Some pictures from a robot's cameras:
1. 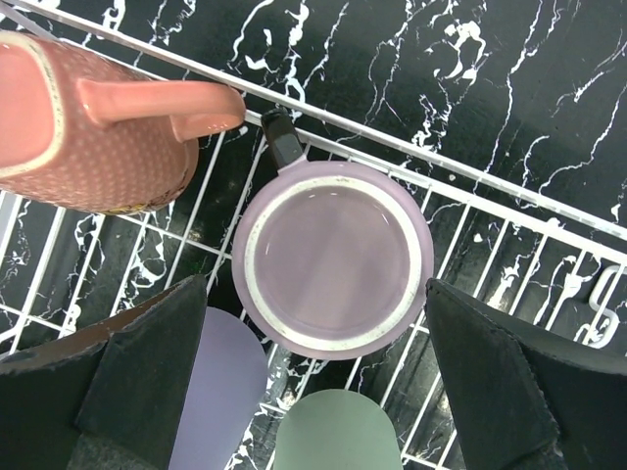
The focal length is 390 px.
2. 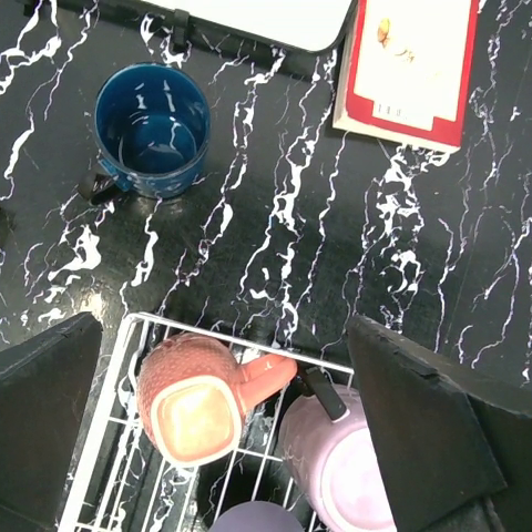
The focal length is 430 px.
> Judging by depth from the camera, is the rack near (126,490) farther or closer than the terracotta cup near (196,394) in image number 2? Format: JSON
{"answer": "farther"}
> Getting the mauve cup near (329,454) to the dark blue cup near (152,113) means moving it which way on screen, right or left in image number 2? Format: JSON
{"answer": "left"}
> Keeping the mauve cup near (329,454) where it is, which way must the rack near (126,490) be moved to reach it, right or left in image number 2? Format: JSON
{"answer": "right"}
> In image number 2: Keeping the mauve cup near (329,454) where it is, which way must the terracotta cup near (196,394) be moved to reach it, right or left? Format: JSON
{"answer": "right"}
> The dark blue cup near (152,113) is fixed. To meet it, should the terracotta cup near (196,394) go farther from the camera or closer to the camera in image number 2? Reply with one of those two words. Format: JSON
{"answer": "farther"}
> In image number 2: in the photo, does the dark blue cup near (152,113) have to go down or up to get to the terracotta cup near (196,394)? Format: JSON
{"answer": "down"}
